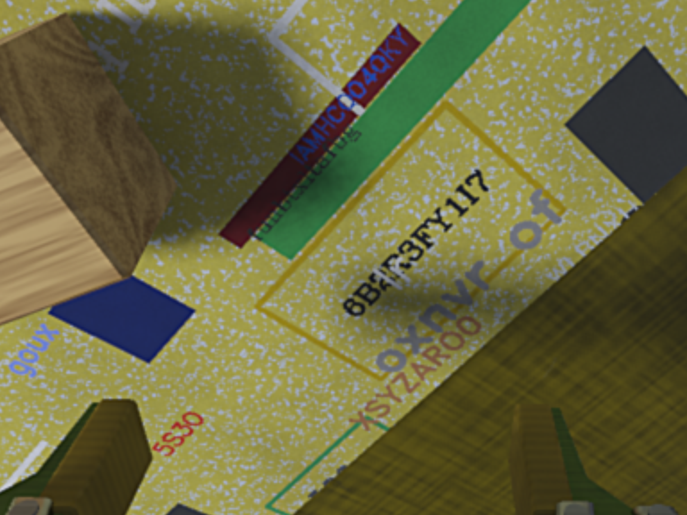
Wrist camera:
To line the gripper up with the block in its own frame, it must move 5.8 centimetres up.
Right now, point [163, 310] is 7.8 centimetres from the gripper tips.
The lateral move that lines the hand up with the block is 5.5 centimetres left.
